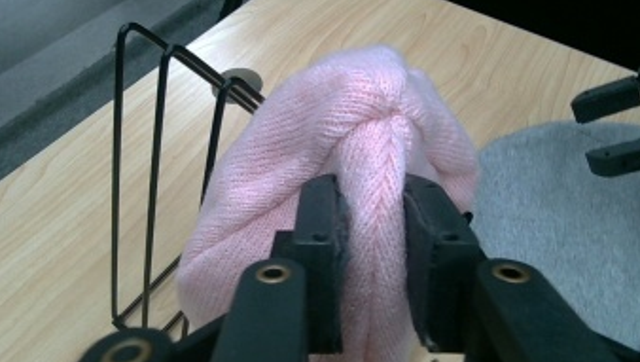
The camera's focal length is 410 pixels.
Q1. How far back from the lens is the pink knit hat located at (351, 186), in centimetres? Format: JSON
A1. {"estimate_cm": 9.3}

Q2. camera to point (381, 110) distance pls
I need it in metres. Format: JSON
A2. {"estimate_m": 0.097}

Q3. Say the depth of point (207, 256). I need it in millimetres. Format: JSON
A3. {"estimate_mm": 111}

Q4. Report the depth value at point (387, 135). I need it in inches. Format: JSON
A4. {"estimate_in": 3.8}

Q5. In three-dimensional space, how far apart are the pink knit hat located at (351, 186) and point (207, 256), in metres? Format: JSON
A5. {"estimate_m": 0.045}

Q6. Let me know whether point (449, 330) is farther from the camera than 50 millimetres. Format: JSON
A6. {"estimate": true}

